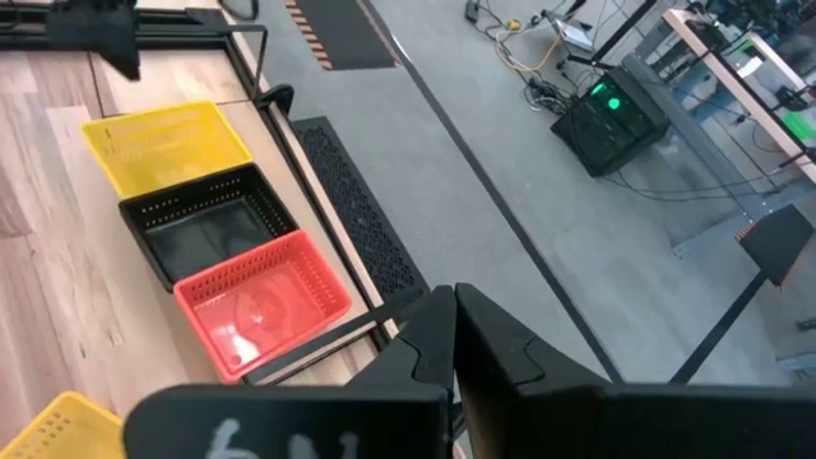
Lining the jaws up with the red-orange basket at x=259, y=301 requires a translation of 195 millimetres to the left and 193 millimetres down.
